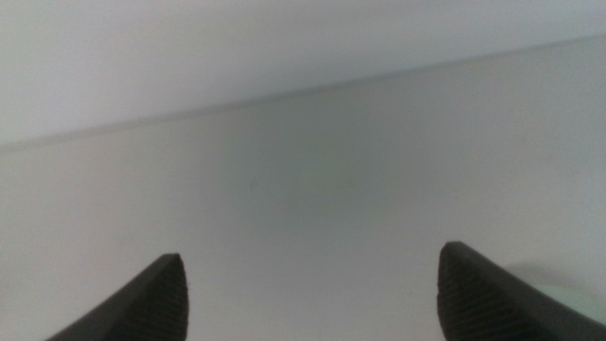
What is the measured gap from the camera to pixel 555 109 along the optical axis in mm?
580

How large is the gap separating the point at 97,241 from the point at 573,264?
51.5cm

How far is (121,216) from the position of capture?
487 mm

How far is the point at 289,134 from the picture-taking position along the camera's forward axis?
1.797 ft

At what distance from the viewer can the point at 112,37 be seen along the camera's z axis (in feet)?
1.523

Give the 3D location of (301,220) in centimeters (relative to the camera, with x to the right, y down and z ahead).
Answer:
(-0.7, 5.4, 48.4)

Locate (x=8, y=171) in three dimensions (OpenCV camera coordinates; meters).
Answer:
(-0.359, -0.001, 0.515)

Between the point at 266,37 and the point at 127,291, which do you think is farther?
the point at 266,37

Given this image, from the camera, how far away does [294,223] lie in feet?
1.579

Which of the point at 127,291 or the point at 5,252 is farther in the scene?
the point at 5,252

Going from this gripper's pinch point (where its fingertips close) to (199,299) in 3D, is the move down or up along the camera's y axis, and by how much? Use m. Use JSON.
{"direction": "down", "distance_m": 0.099}

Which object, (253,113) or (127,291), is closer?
(127,291)

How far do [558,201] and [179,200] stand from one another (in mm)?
441

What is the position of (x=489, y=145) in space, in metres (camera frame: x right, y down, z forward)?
(0.230, -0.035, 0.545)

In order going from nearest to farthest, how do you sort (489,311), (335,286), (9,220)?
(489,311) → (335,286) → (9,220)

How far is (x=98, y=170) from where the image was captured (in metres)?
0.517

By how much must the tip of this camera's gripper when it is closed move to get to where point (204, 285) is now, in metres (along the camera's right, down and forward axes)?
(-0.110, 0.087, 0.321)

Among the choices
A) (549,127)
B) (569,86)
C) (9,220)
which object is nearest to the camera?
(9,220)

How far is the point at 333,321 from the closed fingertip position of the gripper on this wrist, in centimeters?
32.6

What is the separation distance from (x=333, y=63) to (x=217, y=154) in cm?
19.9

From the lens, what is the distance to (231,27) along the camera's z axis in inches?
19.48

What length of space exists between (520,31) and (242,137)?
42.7 centimetres

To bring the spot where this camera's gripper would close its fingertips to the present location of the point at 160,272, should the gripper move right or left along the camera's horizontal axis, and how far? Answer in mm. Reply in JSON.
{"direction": "left", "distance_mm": 38}

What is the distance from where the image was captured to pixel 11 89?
49.0cm

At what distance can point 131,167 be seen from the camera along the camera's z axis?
20.47 inches

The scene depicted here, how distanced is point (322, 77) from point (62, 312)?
1.344ft

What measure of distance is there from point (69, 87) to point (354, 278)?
1.295ft
